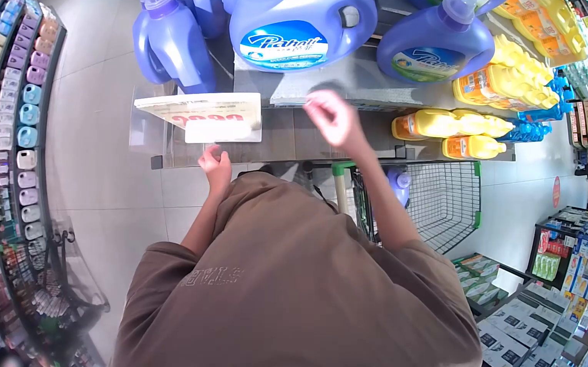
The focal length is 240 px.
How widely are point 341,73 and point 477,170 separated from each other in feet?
2.926

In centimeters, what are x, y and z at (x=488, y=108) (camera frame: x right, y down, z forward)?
(63.7, -24.7, 55.2)

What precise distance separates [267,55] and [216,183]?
0.957 feet

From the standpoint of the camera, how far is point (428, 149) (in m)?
0.724

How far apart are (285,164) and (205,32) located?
42.34 inches

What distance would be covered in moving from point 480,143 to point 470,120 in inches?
4.28

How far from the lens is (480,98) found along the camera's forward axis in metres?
0.442

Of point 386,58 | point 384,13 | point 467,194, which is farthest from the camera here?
point 467,194

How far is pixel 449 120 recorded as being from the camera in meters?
0.495

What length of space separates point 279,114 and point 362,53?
11.27 inches

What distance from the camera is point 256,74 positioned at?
44.4 cm

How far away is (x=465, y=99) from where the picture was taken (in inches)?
18.71

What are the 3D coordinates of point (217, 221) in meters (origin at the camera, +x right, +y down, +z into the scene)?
(-0.165, 0.081, 0.490)

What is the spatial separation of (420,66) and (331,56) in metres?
0.181

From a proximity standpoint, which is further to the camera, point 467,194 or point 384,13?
point 467,194

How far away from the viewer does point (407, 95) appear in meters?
0.492

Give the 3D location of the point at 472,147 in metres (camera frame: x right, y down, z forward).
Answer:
(0.547, -0.112, 0.569)

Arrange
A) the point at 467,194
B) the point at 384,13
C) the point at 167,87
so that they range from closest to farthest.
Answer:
the point at 384,13 → the point at 167,87 → the point at 467,194

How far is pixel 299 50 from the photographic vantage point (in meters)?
0.339

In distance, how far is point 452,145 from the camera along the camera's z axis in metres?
0.658

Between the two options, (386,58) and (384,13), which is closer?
(384,13)

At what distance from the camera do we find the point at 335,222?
1.354ft
